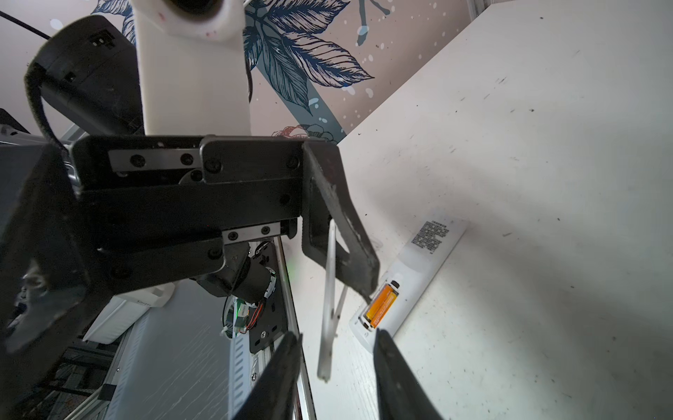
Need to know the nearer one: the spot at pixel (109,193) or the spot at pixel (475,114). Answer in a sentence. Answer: When the spot at pixel (109,193) and the spot at pixel (475,114) are compared by distance to the camera, the closer is the spot at pixel (109,193).
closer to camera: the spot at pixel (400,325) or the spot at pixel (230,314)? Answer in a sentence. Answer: In the comparison between the spot at pixel (400,325) and the spot at pixel (230,314), the closer to the camera is the spot at pixel (400,325).
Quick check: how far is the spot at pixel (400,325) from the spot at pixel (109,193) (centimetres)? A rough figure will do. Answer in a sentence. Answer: Going straight from the spot at pixel (400,325) to the spot at pixel (109,193) covers 28 centimetres.
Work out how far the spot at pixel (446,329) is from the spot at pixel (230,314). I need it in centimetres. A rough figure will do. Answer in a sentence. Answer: Taking depth into account, the spot at pixel (446,329) and the spot at pixel (230,314) are 38 centimetres apart.
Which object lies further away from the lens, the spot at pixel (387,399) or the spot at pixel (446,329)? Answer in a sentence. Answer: Between the spot at pixel (446,329) and the spot at pixel (387,399), the one that lies farther from the camera is the spot at pixel (446,329).
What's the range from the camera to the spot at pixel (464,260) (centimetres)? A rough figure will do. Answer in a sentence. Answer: The camera is separated from the spot at pixel (464,260) by 27 centimetres.
